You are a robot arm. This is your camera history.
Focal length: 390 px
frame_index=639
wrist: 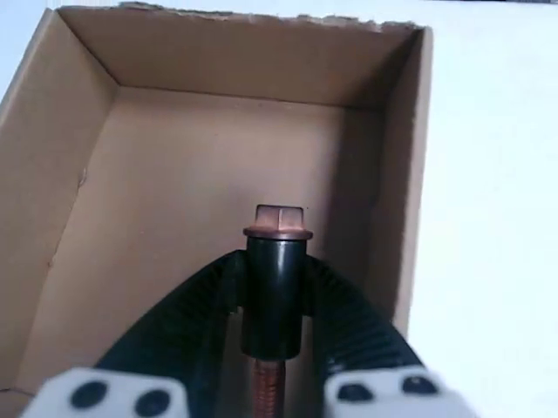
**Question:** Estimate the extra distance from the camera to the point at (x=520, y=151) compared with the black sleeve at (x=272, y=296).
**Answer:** about 4.8 cm

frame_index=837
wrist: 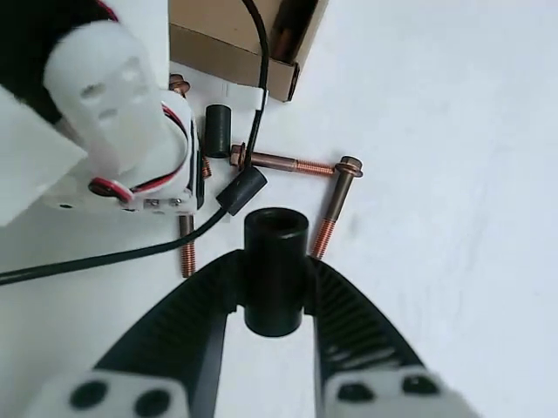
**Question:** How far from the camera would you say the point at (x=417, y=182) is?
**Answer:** about 28.1 cm

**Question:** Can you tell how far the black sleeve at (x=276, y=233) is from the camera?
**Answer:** about 11.5 cm

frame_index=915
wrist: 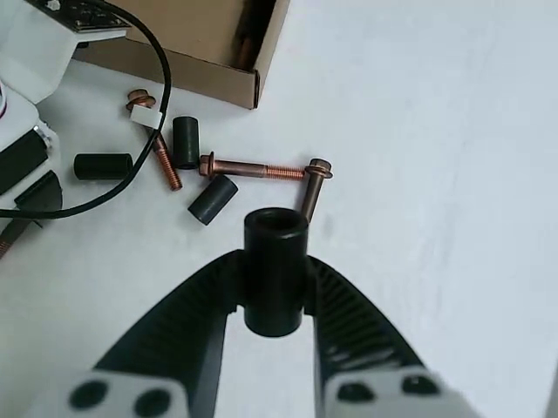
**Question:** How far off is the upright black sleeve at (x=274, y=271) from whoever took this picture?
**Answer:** about 11.8 cm

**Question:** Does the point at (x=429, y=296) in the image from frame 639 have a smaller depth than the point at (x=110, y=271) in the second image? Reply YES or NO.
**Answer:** YES

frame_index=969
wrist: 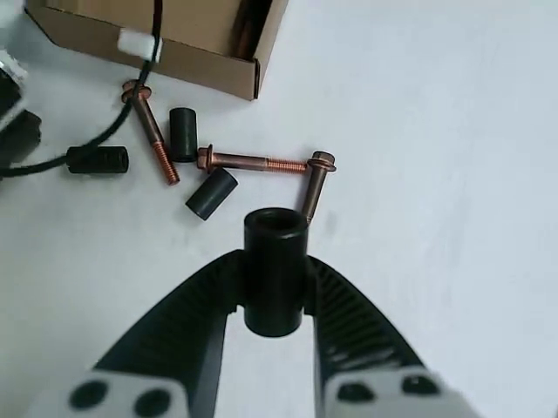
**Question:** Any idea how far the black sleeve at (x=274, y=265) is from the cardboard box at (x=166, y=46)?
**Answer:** about 17.5 cm

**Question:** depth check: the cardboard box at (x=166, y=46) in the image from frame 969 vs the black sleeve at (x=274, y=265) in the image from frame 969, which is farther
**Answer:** the cardboard box

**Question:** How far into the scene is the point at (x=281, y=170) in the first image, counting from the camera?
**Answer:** about 18.2 cm

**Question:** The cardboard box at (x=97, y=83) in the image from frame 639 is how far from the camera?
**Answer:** about 19.6 cm

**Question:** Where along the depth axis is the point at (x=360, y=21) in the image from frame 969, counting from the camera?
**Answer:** about 28.9 cm

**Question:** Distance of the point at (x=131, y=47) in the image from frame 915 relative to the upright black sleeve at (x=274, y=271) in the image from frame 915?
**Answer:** about 19.6 cm

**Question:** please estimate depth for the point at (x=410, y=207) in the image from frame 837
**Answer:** about 27.8 cm

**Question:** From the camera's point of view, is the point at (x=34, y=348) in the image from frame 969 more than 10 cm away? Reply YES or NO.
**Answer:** YES

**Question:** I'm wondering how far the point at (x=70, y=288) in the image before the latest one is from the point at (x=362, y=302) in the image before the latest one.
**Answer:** about 22.1 cm

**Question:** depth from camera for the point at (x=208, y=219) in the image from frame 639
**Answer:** about 17.9 cm

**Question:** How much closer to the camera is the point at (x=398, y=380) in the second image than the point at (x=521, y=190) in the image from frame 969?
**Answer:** 19.9 cm

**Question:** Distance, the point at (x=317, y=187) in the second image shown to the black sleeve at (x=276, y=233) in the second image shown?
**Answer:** about 16.4 cm

